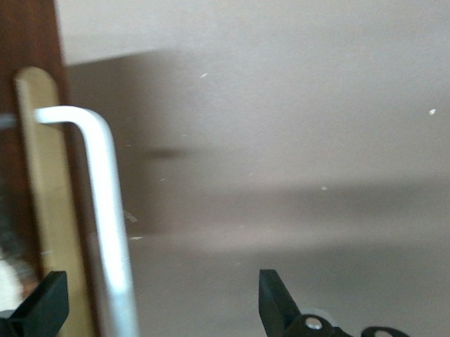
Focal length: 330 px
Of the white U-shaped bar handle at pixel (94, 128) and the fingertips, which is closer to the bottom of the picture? the fingertips
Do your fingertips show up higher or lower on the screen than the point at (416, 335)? higher
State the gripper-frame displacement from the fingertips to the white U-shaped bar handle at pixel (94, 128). 3.3 cm left, 7.8 cm up, 0.1 cm forward
